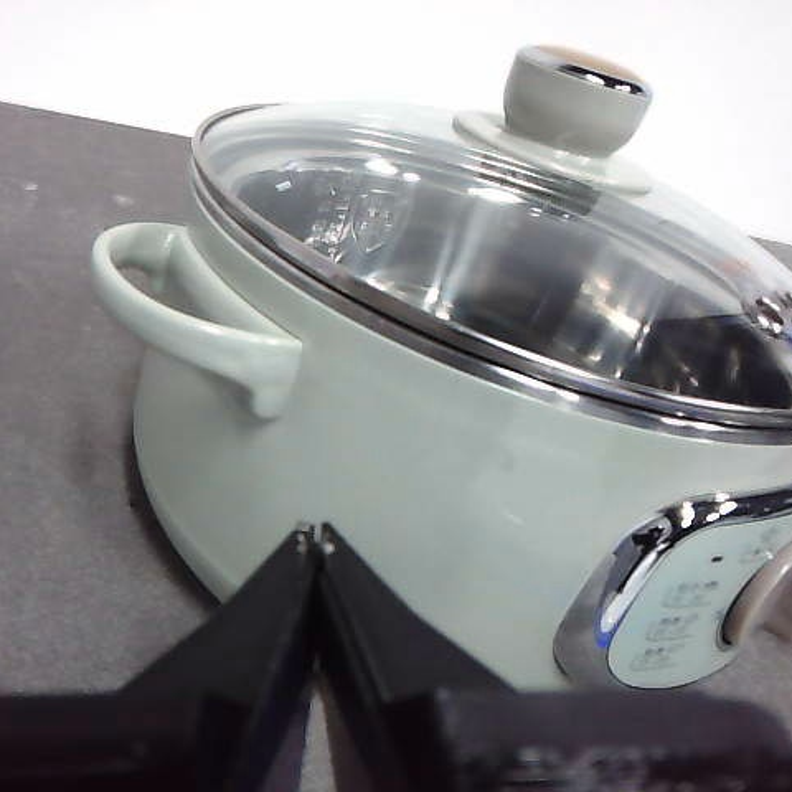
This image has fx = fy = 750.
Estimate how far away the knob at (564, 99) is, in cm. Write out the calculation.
Real size ≈ 4.4 cm
Edge pixels: (507, 80), (637, 123)
Size in pixels = √((637 - 507)² + (123 - 80)²) = 137 px
Depth = focal length · real size / size in pixels = 750 · 4.4 / 137 = 24.1 cm
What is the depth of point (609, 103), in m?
0.236
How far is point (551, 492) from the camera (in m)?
0.187
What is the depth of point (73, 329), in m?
0.391
